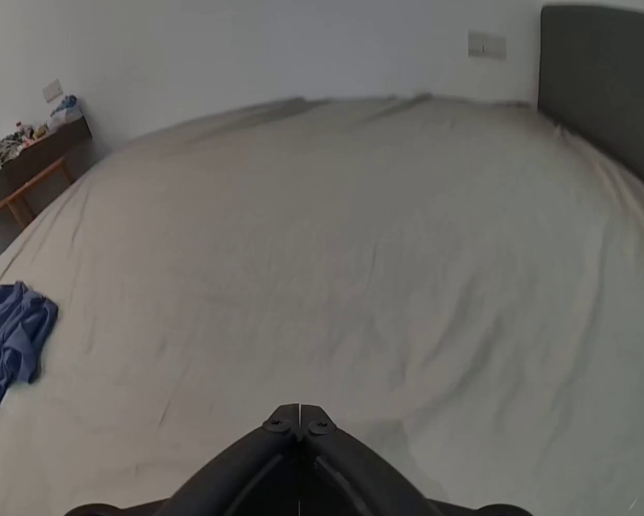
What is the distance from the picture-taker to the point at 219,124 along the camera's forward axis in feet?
3.416

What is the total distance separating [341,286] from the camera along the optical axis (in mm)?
334

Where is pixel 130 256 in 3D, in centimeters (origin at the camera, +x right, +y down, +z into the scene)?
(-32.7, -0.8, 43.9)

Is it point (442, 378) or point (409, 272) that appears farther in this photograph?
point (409, 272)

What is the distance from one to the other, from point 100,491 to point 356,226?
0.442 metres

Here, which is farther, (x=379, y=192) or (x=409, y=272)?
(x=379, y=192)

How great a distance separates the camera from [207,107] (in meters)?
1.224

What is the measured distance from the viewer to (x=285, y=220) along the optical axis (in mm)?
453

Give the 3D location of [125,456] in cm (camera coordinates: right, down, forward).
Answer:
(-18.2, 18.3, 19.2)

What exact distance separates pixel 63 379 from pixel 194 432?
0.220 meters

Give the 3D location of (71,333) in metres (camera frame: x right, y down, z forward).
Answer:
(-0.359, 0.102, 0.314)

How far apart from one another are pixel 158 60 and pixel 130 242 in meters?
1.146

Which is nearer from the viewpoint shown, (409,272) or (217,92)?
(409,272)

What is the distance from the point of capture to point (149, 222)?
0.523 metres

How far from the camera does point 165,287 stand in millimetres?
365

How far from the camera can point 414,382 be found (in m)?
0.236

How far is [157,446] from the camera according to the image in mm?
203

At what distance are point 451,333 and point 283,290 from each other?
0.190 m

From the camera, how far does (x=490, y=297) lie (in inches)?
11.64

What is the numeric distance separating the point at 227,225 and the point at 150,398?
0.296 metres

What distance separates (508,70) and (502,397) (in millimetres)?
1367

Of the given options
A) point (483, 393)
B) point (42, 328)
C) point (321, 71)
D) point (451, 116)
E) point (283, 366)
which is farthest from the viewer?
point (321, 71)

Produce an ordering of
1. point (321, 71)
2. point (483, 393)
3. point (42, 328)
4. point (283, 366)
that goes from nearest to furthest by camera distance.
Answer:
point (483, 393) → point (283, 366) → point (42, 328) → point (321, 71)
